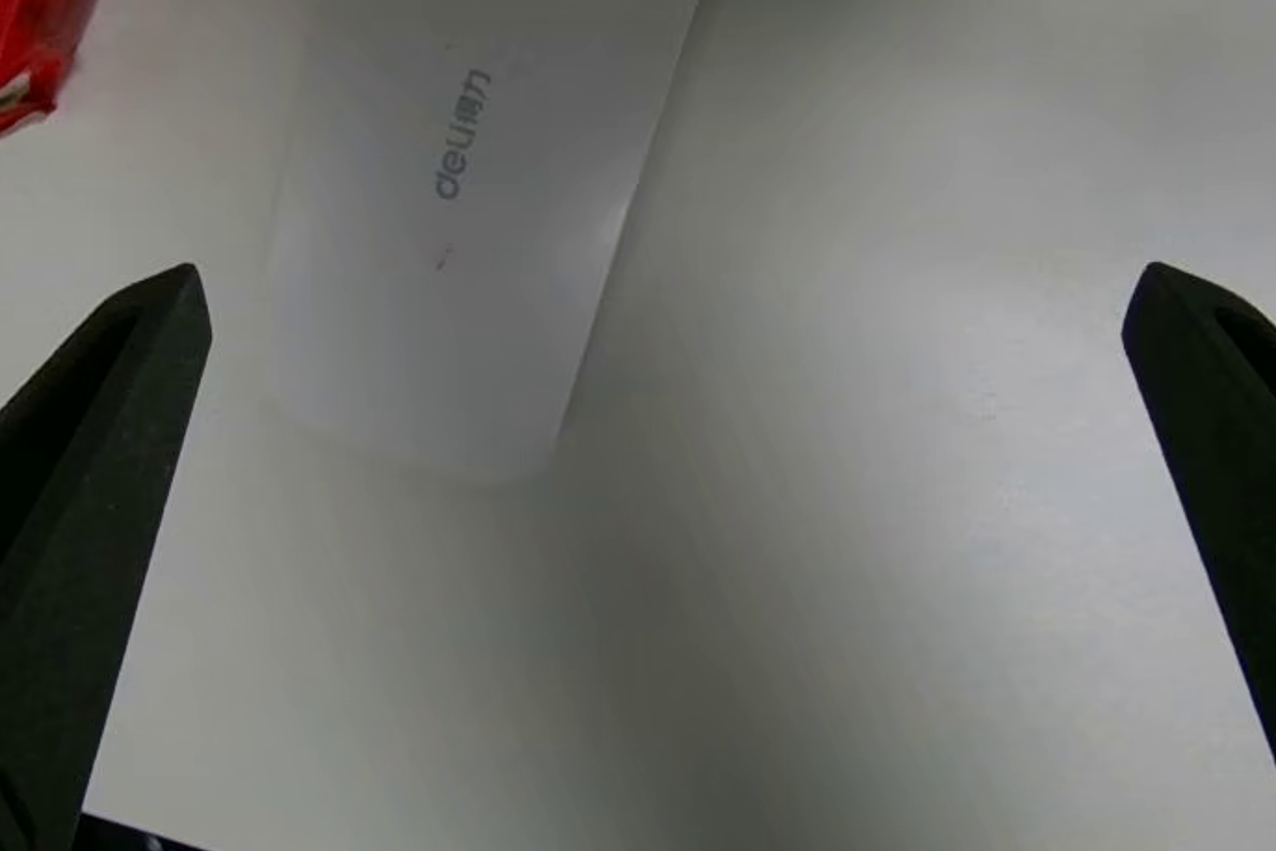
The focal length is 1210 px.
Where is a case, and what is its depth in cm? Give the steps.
Pixel: (498, 97)
Endpoints: (312, 41), (650, 143)
Apparent size = sqrt((650 - 312)**2 + (143 - 41)**2) = 353 px
Actual size ~ 7.1 cm
Depth = focal length * actual size / apparent size = 1210 * 7.1 / 353 = 24.3 cm
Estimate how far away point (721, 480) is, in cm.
25.5
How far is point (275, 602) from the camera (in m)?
0.283
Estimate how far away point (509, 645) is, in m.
0.276
